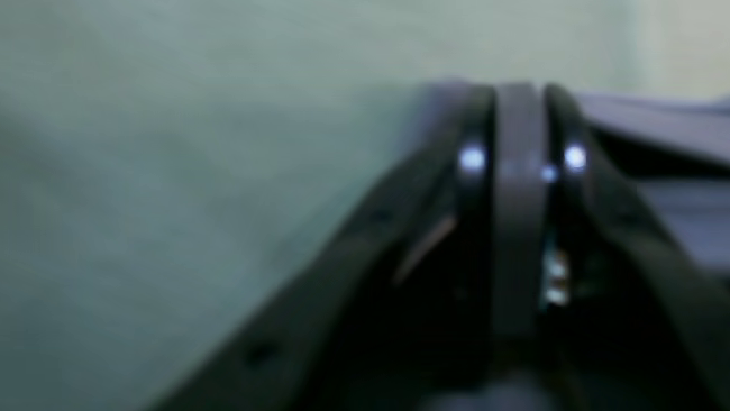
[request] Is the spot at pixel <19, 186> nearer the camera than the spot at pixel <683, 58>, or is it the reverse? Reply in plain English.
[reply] Comparing how far the spot at pixel <19, 186> and the spot at pixel <683, 58> are from the camera, the nearer is the spot at pixel <19, 186>.
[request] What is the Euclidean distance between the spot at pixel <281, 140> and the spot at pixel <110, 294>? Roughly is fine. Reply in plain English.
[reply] A straight line from the spot at pixel <281, 140> to the spot at pixel <110, 294> would be 0.04 metres long.
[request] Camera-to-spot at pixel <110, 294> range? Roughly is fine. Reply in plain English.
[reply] Looking through the camera, the spot at pixel <110, 294> is about 0.11 metres away.
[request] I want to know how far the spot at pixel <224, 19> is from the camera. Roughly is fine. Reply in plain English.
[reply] From the lens, the spot at pixel <224, 19> is about 0.11 metres away.
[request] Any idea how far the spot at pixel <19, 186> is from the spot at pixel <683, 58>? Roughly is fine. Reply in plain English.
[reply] A string stretched from the spot at pixel <19, 186> to the spot at pixel <683, 58> would measure 0.14 metres.
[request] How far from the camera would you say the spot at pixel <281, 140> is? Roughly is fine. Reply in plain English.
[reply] The depth at the spot at pixel <281, 140> is 0.12 metres.
